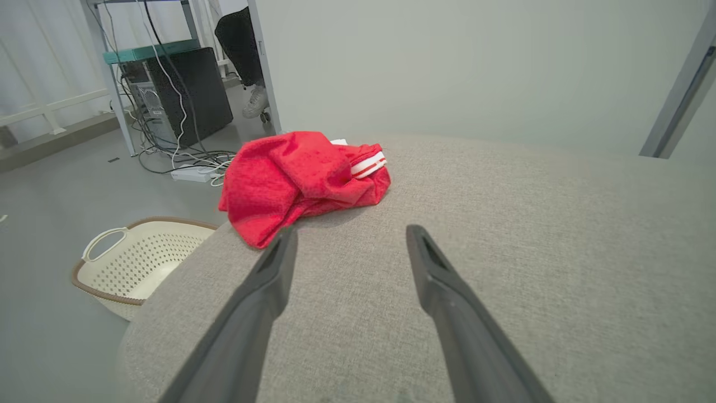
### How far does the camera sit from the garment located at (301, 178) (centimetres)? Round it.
26 centimeters

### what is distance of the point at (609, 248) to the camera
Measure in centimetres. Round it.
22 centimeters

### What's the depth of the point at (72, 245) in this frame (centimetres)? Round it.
88 centimeters

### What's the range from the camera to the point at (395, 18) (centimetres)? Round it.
62 centimeters

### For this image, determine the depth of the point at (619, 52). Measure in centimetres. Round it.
52 centimeters

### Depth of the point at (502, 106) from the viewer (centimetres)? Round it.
65 centimeters

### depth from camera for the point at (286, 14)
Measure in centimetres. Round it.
70 centimeters

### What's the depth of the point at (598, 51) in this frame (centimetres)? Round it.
53 centimeters

